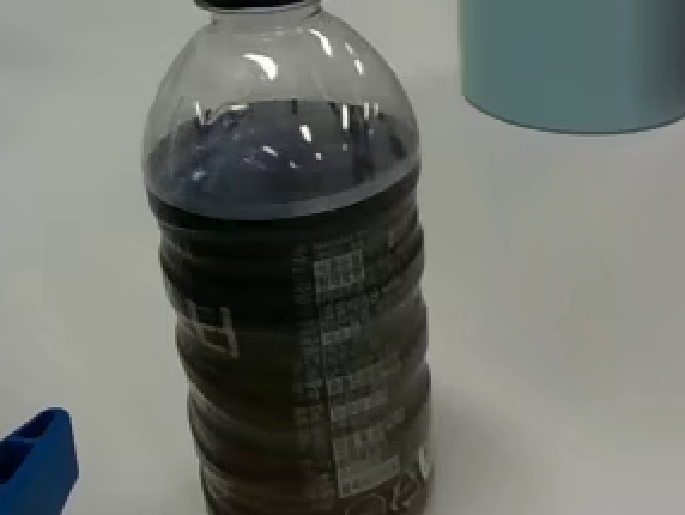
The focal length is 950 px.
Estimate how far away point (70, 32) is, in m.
0.719
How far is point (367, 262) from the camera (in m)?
0.225
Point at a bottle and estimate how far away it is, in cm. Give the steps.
Pixel: (298, 250)
Edge pixels: (162, 238), (420, 227)
Size in pixels = sqrt((420 - 162)**2 + (238 - 227)**2) = 258 px
Actual size ~ 6.4 cm
Depth = focal length * actual size / size in pixels = 950 * 6.4 / 258 = 23.6 cm
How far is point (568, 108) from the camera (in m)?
0.524
